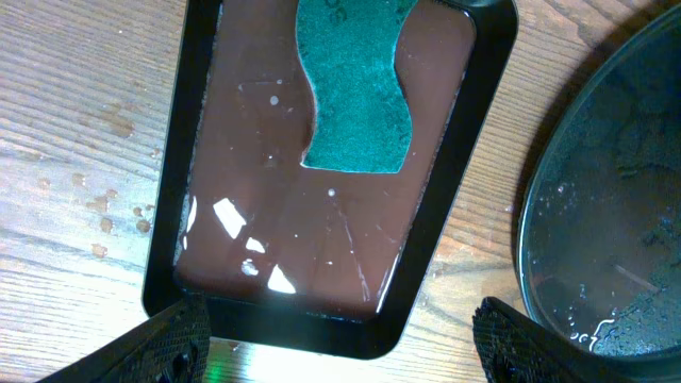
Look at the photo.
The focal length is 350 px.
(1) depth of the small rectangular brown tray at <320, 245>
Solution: 0.273 meters.
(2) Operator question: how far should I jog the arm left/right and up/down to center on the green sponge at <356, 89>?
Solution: 0.009 meters right, 0.035 meters up.
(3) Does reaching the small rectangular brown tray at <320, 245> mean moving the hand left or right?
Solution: Left.
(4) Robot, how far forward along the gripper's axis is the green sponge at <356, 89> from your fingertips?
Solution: 0.151 meters.
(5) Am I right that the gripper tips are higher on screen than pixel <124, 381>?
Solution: Yes.
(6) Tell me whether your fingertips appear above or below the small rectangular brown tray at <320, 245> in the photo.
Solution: Below.
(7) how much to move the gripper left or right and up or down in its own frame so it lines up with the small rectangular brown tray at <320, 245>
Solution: 0.018 meters left, 0.085 meters down.
